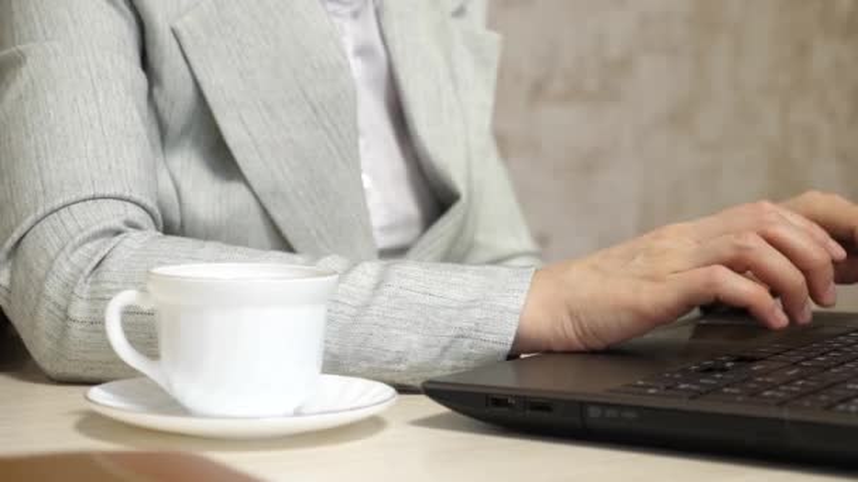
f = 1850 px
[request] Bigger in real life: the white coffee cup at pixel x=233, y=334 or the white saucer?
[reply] The white saucer.
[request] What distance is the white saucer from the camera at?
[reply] 837 mm.
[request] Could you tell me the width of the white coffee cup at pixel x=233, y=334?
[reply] 71 mm.
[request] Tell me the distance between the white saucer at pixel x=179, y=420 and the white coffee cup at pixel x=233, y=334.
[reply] 46 mm.
